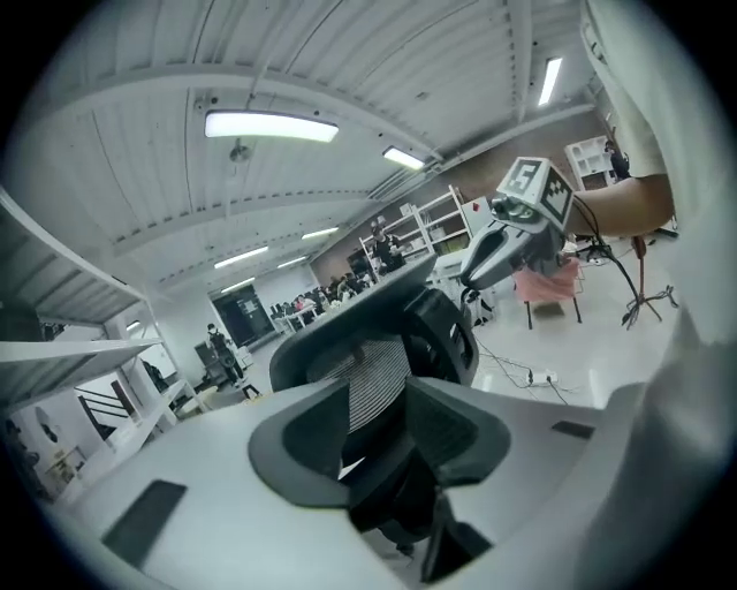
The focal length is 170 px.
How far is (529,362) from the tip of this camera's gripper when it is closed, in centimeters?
166.0

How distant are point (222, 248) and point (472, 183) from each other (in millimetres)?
5824

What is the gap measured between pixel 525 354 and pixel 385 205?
4842mm

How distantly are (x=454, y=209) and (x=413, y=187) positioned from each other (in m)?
1.264

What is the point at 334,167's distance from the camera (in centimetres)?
256.3

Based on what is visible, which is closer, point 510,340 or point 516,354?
point 516,354

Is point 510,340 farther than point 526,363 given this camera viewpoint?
Yes

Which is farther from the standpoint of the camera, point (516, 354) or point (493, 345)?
point (493, 345)

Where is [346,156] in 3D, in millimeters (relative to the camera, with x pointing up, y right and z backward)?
(2238, -434, -2375)

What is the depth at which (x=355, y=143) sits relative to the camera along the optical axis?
2.136 m

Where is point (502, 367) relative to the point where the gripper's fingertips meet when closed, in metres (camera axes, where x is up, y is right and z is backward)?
(-0.563, 1.080, -1.082)

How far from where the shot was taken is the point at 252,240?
3.569 metres

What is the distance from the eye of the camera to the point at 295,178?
2338 millimetres

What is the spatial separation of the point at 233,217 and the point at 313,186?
5.007ft

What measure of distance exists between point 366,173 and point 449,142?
1.892 m

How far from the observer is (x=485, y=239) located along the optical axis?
0.236 m

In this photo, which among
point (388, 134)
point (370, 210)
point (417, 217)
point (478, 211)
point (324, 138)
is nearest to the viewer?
point (324, 138)

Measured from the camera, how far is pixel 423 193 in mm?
4180

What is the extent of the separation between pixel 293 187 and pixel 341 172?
926mm

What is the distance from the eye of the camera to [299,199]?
113.03 inches

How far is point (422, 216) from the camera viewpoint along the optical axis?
4.214 m

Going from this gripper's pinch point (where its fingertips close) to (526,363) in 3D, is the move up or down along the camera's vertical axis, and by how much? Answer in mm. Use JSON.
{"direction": "down", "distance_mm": 512}

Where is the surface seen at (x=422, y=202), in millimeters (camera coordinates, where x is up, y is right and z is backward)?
(2484, 1338, -4307)

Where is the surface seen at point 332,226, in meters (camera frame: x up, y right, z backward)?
(1.996, -1.201, -4.889)

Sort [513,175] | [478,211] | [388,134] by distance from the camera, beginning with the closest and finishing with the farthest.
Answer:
1. [513,175]
2. [388,134]
3. [478,211]

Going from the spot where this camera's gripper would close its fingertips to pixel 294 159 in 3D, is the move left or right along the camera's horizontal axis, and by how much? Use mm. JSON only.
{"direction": "left", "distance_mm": 1083}

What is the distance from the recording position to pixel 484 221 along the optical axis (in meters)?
3.114
